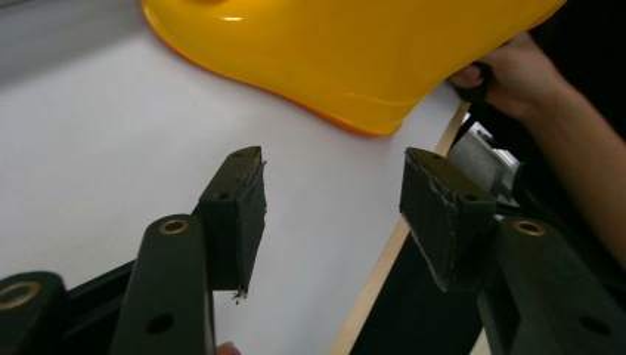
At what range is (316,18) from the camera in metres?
0.20

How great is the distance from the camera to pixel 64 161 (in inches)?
6.43

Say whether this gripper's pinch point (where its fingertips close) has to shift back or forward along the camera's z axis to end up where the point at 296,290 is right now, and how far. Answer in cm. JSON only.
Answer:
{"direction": "forward", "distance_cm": 8.1}

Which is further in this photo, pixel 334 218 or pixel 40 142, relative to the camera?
pixel 334 218

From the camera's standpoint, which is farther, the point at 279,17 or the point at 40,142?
the point at 279,17

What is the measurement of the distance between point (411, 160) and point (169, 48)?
192 mm

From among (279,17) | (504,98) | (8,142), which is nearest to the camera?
(8,142)

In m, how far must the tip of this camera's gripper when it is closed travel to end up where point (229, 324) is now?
0.11

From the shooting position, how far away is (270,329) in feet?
0.58

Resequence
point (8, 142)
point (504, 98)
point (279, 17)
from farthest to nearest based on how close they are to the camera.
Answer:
point (504, 98) → point (279, 17) → point (8, 142)

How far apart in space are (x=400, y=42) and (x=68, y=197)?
20.2 cm

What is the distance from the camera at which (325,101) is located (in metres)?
0.24

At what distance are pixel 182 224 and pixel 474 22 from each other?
18.0cm

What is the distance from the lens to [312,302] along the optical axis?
194mm

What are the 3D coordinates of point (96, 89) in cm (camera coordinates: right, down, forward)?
(-12.6, -5.1, 18.5)

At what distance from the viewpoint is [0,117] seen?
0.520 ft

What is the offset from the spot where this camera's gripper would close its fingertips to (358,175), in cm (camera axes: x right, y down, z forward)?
(2.5, -0.4, 14.0)

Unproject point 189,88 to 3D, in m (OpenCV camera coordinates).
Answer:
(-0.083, -0.060, 0.214)

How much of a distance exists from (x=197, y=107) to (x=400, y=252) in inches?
7.82

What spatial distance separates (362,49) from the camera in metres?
0.21

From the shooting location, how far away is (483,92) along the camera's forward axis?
1.160 ft

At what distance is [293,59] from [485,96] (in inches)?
9.76

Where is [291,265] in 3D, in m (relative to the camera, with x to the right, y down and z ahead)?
(-0.013, 0.054, 0.198)

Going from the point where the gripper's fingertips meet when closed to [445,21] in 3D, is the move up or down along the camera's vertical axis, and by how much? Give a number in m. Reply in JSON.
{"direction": "up", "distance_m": 0.089}

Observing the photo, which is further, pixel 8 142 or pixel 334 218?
pixel 334 218

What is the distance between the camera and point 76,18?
0.20 m

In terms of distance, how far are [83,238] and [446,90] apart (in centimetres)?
36.1
